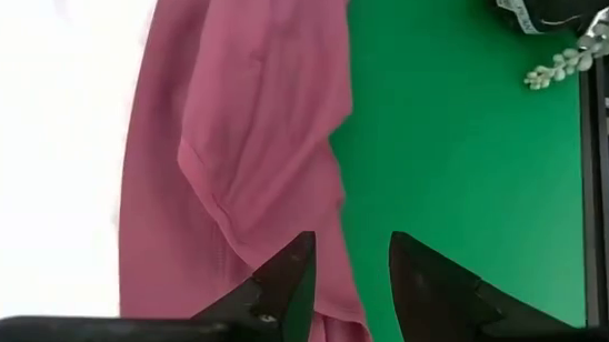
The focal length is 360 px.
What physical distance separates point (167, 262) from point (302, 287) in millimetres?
146

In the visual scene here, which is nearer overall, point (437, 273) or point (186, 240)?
point (437, 273)

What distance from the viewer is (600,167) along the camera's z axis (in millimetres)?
242

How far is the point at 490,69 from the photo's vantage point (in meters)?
0.27

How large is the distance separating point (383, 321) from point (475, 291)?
0.14 metres

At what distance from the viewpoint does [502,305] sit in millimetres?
60

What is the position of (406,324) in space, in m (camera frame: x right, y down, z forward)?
(0.025, 0.038, 0.086)

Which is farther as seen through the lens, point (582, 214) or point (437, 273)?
point (582, 214)

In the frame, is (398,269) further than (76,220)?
No

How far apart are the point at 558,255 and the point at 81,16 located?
1.182ft

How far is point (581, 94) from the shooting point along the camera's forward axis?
0.26m

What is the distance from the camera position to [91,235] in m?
0.21

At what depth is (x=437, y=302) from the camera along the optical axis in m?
0.07

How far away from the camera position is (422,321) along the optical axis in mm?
76

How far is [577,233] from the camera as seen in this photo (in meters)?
0.22

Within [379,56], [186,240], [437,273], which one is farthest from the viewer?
[379,56]

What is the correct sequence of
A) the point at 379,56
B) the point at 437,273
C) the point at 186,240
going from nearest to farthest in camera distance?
1. the point at 437,273
2. the point at 186,240
3. the point at 379,56

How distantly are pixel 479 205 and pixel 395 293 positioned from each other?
15.9 centimetres

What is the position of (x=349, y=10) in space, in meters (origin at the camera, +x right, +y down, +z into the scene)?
(0.034, -0.122, 0.277)

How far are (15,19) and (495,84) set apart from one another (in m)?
0.34

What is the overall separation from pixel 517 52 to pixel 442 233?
0.522 feet

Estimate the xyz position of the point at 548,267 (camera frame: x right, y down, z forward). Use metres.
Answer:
(0.150, 0.059, 0.215)

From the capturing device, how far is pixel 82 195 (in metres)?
0.21
